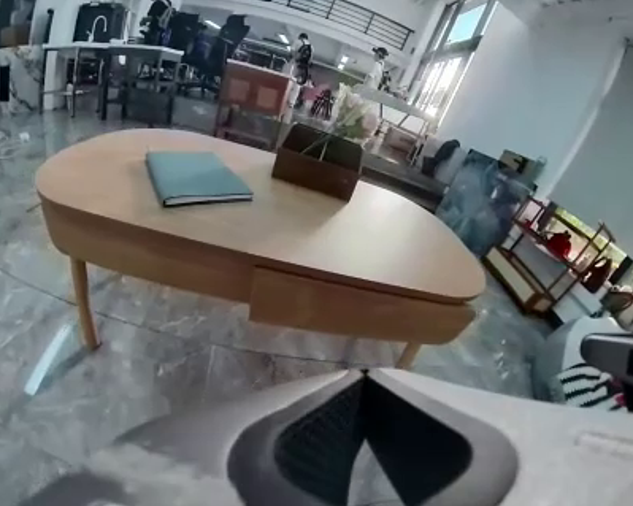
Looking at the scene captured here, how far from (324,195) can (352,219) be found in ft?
0.326

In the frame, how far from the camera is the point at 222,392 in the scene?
53.7cm

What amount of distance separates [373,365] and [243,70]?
2373 millimetres

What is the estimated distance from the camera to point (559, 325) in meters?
1.101

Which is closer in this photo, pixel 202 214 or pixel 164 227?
pixel 164 227

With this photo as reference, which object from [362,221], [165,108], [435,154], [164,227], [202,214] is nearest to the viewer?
[164,227]

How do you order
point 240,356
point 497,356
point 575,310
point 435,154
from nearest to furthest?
point 240,356, point 497,356, point 575,310, point 435,154

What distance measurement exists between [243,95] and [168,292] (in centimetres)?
195.6

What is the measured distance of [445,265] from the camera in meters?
0.432

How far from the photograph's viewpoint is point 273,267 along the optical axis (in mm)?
313

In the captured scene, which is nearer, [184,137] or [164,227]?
[164,227]

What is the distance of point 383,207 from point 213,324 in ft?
1.927

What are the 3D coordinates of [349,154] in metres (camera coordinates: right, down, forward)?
(0.079, -0.249, 0.573)

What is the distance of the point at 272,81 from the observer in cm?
184.5

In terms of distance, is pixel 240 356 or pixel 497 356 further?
pixel 497 356

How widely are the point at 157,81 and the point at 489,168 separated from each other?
10.652 feet

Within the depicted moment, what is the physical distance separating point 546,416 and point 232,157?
0.645 m

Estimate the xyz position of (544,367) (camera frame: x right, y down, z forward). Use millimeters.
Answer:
(982, 523, 709)

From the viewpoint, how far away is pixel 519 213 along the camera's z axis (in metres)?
1.513

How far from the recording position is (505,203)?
60.19 inches

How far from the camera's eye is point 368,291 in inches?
13.18

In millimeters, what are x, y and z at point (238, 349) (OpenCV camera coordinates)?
(-221, 268, 642)

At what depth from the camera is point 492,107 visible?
2.053 m
